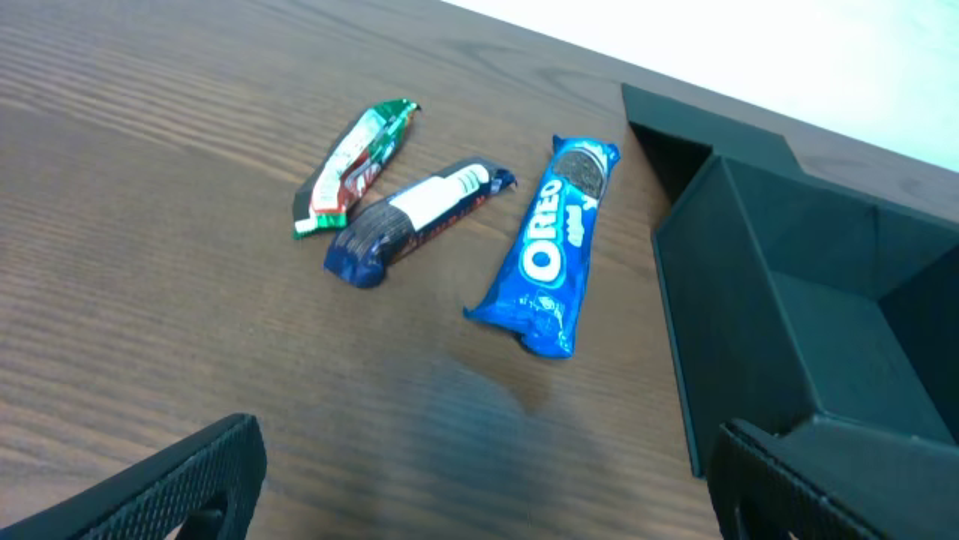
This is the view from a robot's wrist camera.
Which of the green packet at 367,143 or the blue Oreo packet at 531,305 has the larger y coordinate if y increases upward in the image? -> the green packet
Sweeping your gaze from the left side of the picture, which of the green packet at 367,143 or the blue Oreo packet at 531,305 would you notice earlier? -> the green packet
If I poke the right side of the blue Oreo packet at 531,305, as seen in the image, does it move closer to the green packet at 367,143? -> yes
